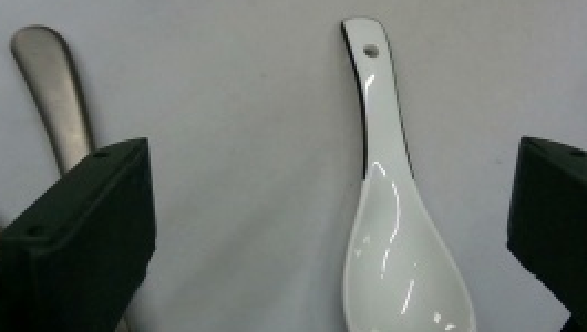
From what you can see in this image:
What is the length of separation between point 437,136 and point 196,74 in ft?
0.316

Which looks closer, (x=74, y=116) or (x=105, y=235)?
(x=105, y=235)

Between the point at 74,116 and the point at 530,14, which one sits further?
the point at 530,14

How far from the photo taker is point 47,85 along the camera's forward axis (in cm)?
16.6

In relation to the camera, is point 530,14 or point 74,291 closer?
point 74,291

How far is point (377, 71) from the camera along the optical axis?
7.04 inches

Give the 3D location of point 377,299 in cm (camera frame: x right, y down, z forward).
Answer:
(2.7, 4.3, 15.8)

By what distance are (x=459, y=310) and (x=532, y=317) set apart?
0.040 metres

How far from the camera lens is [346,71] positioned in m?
0.189

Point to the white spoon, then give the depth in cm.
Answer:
[399,253], 16.8 cm

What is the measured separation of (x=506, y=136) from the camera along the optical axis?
19.3 cm

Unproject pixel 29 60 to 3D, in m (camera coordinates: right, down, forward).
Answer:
(-0.092, -0.037, 0.166)

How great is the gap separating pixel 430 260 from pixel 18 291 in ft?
0.437

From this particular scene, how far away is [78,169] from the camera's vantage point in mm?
85

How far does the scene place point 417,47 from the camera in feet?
0.641

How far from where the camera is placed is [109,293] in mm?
80

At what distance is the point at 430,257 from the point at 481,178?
0.042 m

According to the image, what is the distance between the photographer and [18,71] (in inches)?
6.66
